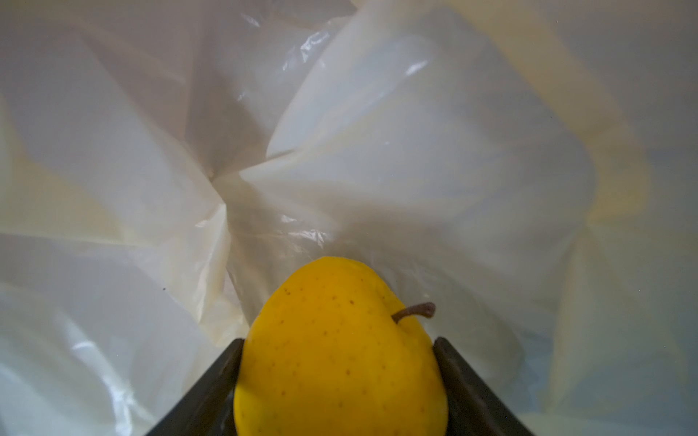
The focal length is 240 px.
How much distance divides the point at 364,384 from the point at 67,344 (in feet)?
0.68

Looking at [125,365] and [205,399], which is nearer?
[205,399]

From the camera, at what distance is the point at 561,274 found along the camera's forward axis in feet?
0.39

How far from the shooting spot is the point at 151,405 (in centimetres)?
15.4

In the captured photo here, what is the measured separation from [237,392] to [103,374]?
150mm

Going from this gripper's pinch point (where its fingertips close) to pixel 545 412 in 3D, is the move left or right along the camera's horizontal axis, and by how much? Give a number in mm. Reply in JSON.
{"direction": "right", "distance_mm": 100}

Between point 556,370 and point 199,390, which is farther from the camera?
point 556,370

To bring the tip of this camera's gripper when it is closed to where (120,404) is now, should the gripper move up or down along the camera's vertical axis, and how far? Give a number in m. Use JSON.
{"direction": "down", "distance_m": 0.064}

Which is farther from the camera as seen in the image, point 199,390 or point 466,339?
point 466,339

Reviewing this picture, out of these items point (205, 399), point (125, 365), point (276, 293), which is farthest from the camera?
point (125, 365)

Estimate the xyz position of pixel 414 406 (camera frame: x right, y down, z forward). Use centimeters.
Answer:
(2.0, 5.0, 6.8)

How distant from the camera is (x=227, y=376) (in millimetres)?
78

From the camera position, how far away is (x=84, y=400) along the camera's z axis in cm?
15.9

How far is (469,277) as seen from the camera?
0.13 meters

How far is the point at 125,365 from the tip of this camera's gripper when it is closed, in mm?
154

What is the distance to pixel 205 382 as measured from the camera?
0.07m

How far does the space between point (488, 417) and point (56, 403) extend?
0.26 m

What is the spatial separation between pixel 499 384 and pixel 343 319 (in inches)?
4.40

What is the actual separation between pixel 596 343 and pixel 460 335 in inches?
2.36

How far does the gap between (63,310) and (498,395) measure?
0.866 ft

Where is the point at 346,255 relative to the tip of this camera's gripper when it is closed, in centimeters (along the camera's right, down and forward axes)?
(0.2, -2.9, 3.9)

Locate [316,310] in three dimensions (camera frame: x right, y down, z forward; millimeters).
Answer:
(-8, 29, 78)

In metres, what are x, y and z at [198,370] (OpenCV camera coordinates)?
(-0.087, 0.088, 0.148)

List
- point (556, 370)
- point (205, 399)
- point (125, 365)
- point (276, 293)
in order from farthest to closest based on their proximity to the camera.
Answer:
1. point (125, 365)
2. point (556, 370)
3. point (276, 293)
4. point (205, 399)

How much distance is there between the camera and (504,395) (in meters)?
0.13

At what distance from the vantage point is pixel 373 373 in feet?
0.22

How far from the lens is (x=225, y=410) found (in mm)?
81
